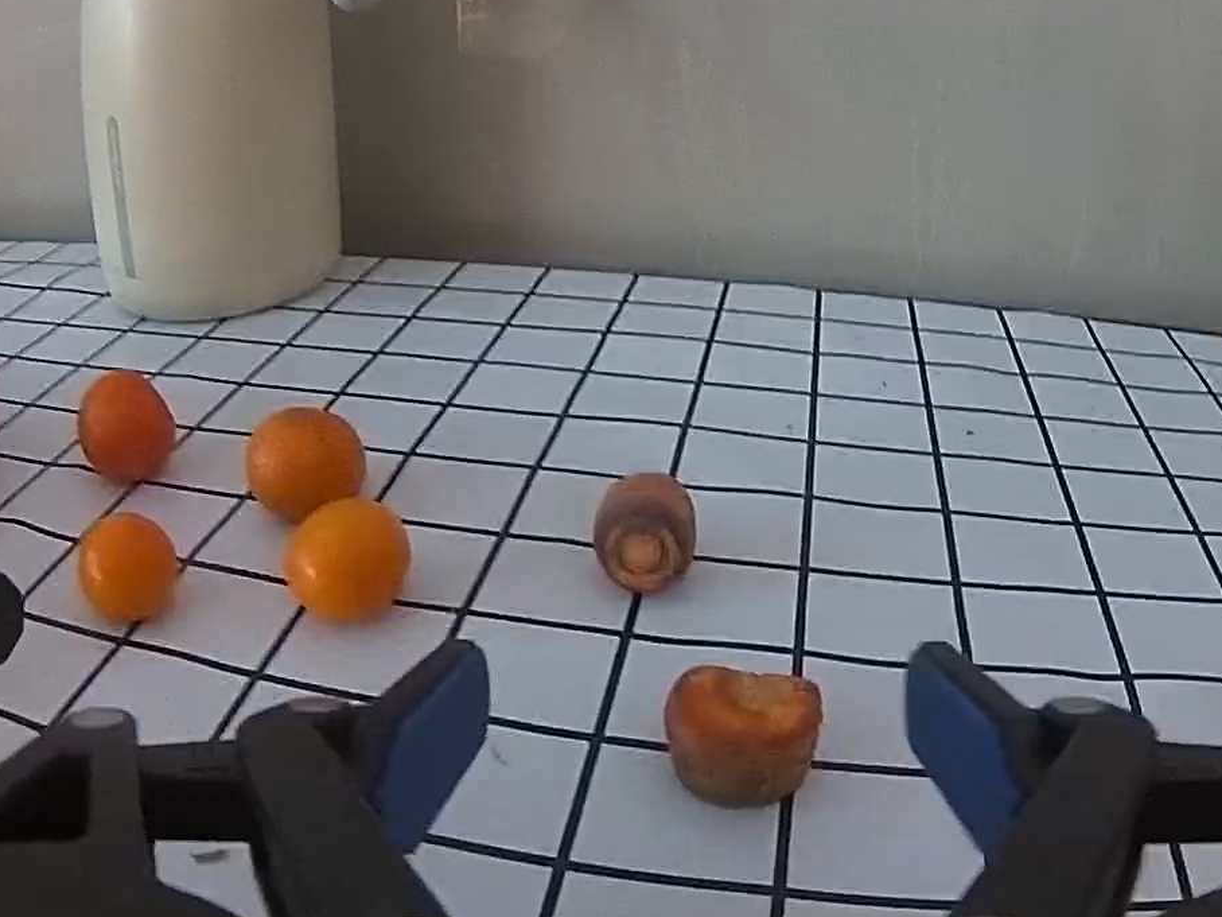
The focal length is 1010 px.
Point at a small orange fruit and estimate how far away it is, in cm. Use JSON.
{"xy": [347, 563], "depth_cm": 26.0}
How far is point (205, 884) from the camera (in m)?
0.17
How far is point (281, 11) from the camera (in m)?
0.42
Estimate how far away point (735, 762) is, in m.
0.22
